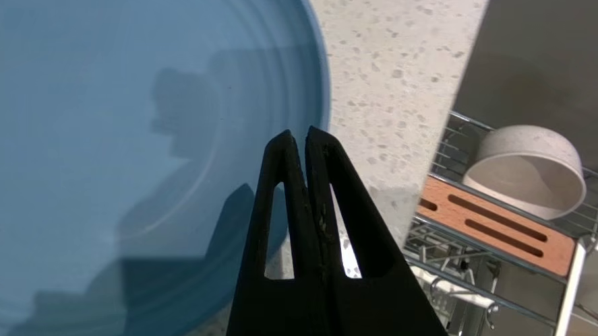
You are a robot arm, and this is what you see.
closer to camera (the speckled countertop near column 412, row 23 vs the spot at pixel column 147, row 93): the spot at pixel column 147, row 93
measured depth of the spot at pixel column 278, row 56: 17.9cm
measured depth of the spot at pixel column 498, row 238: 44.6cm
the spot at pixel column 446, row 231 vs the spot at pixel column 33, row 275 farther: the spot at pixel column 446, row 231
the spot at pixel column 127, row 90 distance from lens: 17.8cm
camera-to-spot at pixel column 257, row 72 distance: 17.9cm
